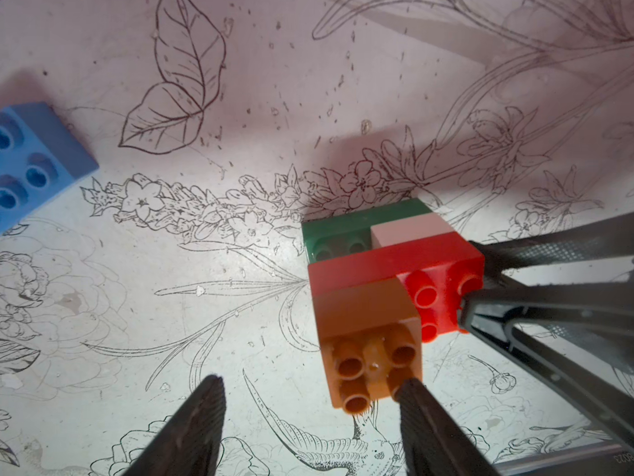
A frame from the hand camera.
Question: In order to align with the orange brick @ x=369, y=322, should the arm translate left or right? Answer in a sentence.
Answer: To grasp the orange brick @ x=369, y=322, the jaws have to slide right.

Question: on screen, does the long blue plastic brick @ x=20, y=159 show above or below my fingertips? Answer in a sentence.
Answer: In the 2D image, the long blue plastic brick @ x=20, y=159 is above the fingertips.

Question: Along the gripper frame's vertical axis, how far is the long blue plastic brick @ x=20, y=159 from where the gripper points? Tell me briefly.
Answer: Move 0.056 metres up.

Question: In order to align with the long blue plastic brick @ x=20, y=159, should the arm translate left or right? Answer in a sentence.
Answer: To grasp the long blue plastic brick @ x=20, y=159, the jaws have to slide left.

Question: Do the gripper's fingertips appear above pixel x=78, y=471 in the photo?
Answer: Yes.

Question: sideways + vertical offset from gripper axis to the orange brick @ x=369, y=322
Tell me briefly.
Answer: The gripper should go 0.016 metres right and 0.021 metres up.

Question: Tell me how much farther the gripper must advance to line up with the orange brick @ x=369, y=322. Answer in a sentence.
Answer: Projected onto the approach axis, the distance from the fingertips to the orange brick @ x=369, y=322 comes to 0.008 metres.

